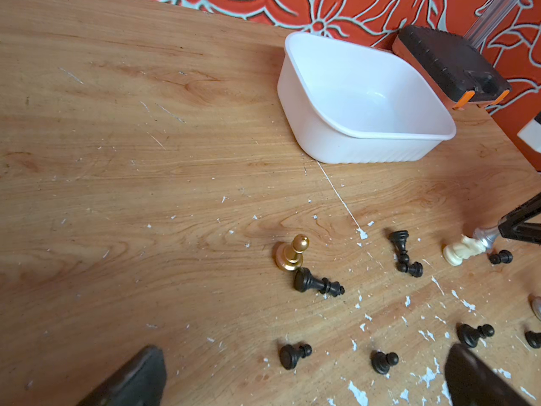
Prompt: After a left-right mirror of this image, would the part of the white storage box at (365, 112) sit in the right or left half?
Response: left

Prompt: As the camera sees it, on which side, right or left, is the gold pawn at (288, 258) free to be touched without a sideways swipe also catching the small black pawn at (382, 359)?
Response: left

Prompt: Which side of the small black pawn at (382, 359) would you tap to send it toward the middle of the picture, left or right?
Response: right

